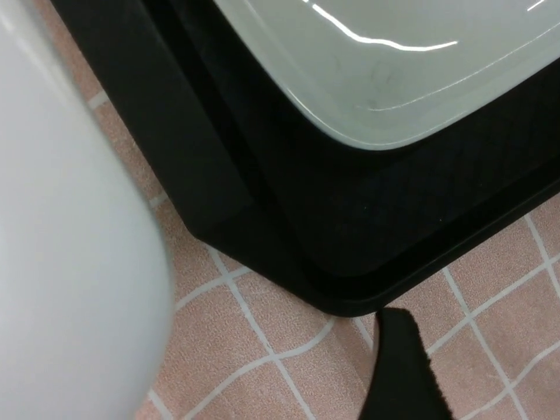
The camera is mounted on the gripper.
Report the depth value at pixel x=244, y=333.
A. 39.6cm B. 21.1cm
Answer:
B
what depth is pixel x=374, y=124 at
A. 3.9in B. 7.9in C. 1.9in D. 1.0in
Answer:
B
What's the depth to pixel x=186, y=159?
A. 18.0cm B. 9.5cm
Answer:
A
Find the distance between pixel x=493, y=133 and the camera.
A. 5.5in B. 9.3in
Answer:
B
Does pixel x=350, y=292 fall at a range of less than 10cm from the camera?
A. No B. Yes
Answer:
A
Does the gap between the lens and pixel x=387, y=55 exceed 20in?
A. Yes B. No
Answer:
B
